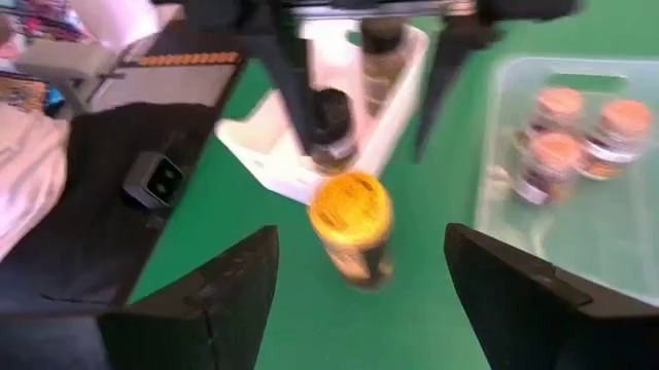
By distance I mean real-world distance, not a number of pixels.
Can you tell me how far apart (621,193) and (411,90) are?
20.1 cm

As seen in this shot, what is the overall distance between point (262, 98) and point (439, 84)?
0.313 metres

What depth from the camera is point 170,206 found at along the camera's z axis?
36.0 cm

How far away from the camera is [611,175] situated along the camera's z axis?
0.284 m

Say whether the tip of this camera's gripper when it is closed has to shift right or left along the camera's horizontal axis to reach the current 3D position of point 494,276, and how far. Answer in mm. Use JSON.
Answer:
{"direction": "right", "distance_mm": 29}

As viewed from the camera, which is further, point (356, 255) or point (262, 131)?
point (262, 131)

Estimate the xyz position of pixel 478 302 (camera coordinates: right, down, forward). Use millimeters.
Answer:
(39, 31, 86)

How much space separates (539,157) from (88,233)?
0.456 metres

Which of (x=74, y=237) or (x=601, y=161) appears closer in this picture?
(x=601, y=161)

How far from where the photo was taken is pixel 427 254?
284 millimetres

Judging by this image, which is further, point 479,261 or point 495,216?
point 495,216

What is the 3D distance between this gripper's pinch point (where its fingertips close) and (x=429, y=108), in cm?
10.0

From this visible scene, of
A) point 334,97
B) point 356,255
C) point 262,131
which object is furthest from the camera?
point 262,131

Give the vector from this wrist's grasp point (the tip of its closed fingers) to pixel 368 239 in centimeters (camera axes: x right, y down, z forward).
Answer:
(1.3, 1.5, 8.5)

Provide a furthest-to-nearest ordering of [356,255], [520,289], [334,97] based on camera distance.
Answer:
[334,97] → [356,255] → [520,289]

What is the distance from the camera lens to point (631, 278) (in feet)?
0.801

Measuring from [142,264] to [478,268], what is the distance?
0.344m

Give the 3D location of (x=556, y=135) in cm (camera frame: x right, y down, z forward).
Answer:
(17.5, -3.6, 25.3)

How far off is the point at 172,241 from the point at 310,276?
156 millimetres

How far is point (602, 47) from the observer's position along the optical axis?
0.373 meters

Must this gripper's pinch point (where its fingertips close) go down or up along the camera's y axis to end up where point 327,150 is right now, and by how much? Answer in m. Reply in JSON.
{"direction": "up", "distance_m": 0.043}

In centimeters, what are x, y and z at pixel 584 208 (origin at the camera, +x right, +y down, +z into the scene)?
(21.7, 2.2, 27.9)

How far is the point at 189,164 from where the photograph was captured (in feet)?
1.286

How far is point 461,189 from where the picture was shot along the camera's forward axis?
0.311 metres

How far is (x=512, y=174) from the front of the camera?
30.9 cm

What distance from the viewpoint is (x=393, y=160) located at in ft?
1.130

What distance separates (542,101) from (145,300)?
31.2cm
